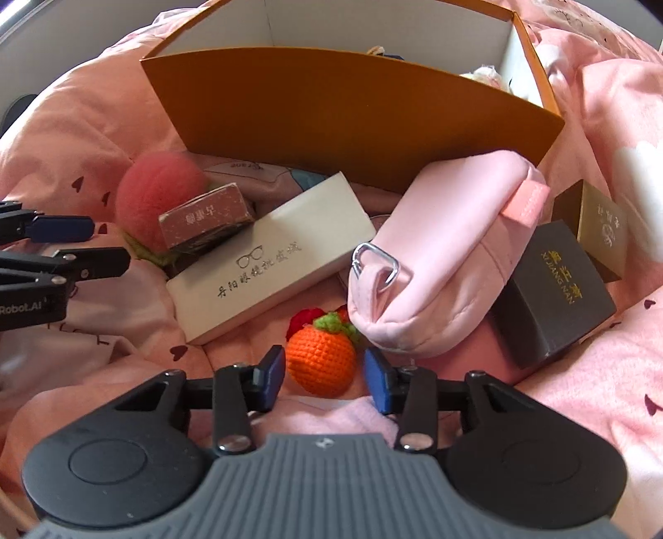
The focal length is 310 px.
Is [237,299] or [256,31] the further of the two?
[256,31]

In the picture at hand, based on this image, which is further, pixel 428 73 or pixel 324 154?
pixel 324 154

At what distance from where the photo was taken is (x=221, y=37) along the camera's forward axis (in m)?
0.237

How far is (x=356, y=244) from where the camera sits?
0.604 ft

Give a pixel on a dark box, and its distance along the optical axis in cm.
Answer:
(555,290), 13.6 cm

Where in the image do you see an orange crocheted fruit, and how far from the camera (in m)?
(321,357), 0.141 m

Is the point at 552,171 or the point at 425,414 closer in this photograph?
the point at 425,414

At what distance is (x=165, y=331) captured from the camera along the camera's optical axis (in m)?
0.192

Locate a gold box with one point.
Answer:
(600,224)

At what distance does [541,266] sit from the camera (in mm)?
143

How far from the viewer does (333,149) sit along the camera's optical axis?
216 millimetres

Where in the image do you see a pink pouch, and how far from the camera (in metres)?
(447, 257), 0.127 metres

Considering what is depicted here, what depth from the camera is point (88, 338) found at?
13.7 centimetres

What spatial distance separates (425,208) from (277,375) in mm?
115

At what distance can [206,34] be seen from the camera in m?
0.215

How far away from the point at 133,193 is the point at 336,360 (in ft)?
0.639

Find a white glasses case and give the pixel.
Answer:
(274,257)

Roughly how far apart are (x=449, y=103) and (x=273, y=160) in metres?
0.154

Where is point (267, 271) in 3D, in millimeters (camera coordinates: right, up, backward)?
(-38, 5, -197)

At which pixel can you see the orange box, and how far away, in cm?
[332, 104], 17.6 cm

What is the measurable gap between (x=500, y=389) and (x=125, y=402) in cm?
10.3

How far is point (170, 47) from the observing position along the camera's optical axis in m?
0.184

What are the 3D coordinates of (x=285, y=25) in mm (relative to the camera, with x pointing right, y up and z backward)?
(-53, 325, -296)
